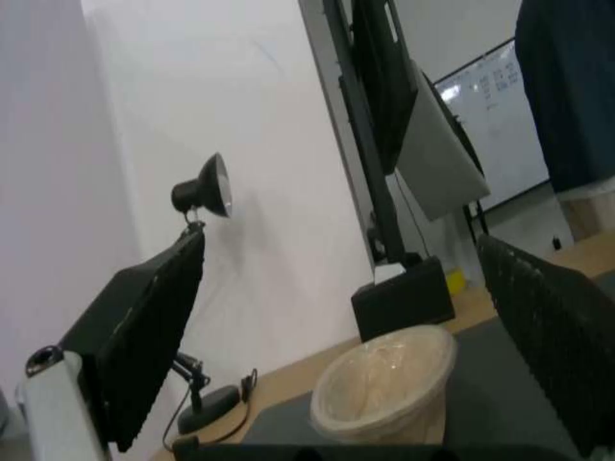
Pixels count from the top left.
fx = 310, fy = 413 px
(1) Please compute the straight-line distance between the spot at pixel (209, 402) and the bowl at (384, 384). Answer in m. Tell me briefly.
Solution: Looks like 0.521 metres.
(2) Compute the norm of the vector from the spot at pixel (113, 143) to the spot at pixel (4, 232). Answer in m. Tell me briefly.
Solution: About 0.377 metres apart.
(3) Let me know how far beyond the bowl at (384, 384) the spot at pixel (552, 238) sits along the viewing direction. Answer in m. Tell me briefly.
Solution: Roughly 2.009 metres farther from the camera.
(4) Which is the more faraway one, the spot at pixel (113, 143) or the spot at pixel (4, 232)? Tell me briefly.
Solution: Looks like the spot at pixel (113, 143).
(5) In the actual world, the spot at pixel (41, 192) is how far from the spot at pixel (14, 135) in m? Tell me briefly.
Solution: Straight line: 0.144 metres.
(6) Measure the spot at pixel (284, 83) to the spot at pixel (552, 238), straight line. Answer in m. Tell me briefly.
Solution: Best guess: 2.546 metres.
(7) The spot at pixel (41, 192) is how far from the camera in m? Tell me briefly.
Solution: About 0.832 metres.
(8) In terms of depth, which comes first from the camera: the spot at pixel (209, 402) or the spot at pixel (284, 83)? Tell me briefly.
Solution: The spot at pixel (209, 402) sits closer.
